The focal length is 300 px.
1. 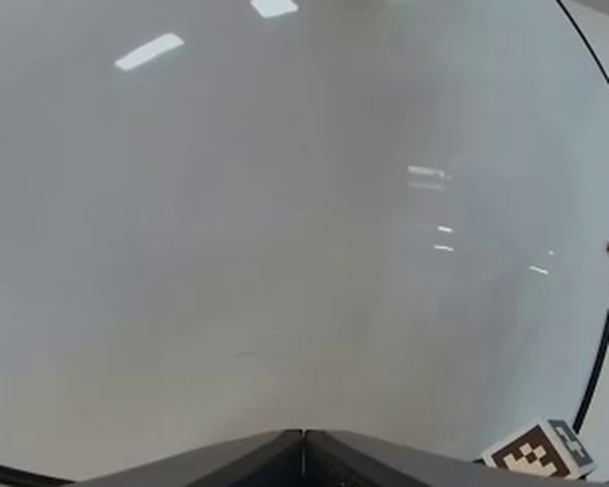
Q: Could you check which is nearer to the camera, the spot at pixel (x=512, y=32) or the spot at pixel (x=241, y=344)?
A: Pretty sure it's the spot at pixel (x=241, y=344).
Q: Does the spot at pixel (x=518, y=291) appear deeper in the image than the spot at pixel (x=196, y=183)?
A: yes
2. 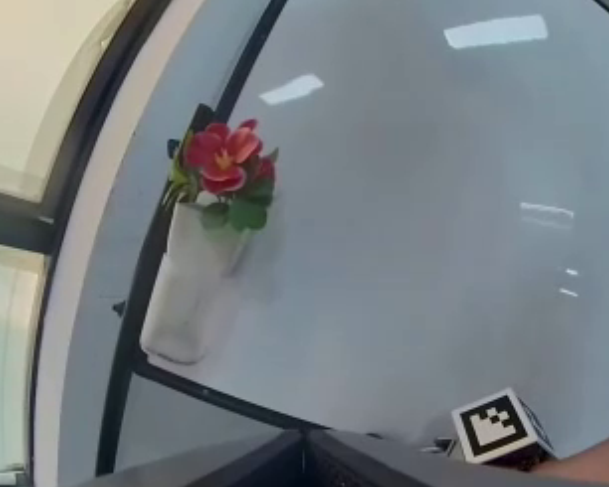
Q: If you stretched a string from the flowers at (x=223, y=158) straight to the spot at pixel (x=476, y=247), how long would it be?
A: roughly 11.8 inches
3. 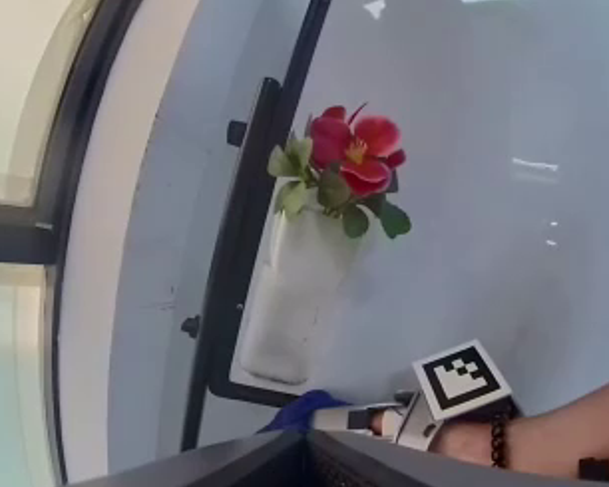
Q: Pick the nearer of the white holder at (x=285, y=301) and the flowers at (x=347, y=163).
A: The flowers is the nearer one.
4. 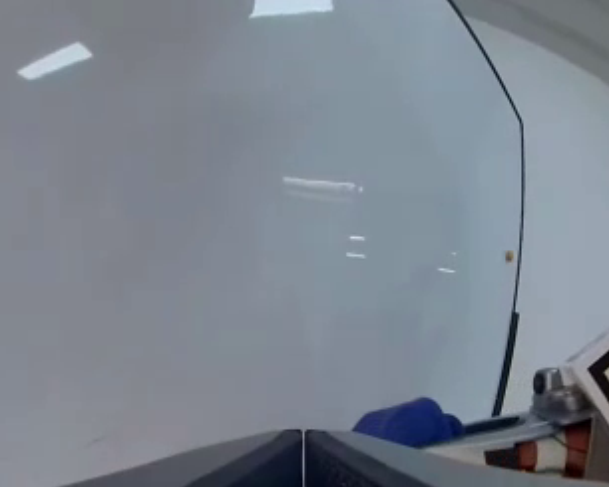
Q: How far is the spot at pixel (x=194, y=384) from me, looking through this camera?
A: 7.4 inches or so.
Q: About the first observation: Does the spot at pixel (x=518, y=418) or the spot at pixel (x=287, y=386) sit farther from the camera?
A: That would be the spot at pixel (x=518, y=418).
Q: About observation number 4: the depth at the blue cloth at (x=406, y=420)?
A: It's about 7.3 inches away.
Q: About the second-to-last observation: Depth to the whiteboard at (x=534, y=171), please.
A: Its depth is about 12.6 inches.
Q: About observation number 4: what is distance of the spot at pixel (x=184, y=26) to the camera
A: 7.6 inches or so.
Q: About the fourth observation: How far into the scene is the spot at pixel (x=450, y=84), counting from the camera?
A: It's 17.8 inches away.
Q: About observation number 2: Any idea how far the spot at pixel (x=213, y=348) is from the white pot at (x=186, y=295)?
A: roughly 4.0 inches
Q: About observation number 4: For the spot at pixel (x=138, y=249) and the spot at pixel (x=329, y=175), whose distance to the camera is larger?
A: My answer is the spot at pixel (x=329, y=175).
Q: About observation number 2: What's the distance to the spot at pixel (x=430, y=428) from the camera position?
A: Around 12.7 inches.
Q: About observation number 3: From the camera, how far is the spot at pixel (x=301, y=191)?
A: Somewhere near 7.7 inches.
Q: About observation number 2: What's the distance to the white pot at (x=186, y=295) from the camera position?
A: Roughly 10.4 inches from the viewpoint.
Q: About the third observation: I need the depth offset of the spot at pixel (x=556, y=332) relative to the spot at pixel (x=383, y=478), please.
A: Depth difference is 10.8 inches.
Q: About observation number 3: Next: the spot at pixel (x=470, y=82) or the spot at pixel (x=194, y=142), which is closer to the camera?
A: The spot at pixel (x=470, y=82) is the nearer one.
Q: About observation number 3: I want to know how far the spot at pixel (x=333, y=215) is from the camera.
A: That's 8.7 inches.
